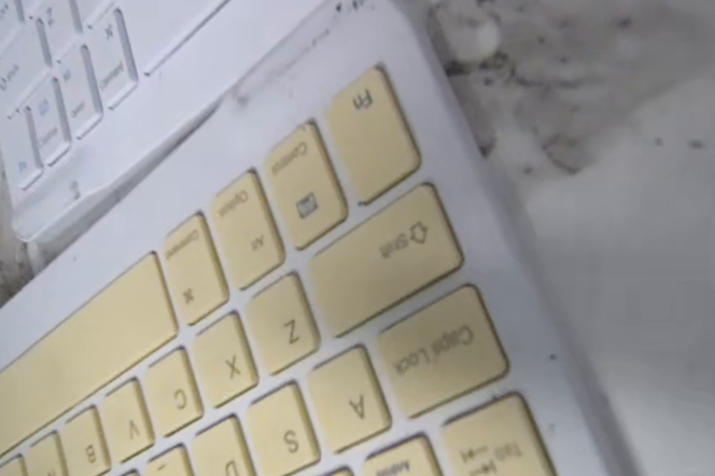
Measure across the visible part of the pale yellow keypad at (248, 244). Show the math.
Actual size ≈ 1.8 cm
Endpoints: (228, 187), (260, 278)
Size in pixels = √((260 - 228)² + (278 - 187)²) = 96 px
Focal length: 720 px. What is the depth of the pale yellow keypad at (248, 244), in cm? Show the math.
Distance = focal length · actual size / size in pixels = 720 · 1.8 / 96 = 13.5 cm
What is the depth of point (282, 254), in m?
0.129
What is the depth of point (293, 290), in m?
0.128
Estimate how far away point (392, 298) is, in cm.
11.5
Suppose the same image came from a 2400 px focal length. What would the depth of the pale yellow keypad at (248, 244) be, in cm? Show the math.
Distance = focal length · actual size / size in pixels = 2400 · 1.8 / 96 = 45.0 cm
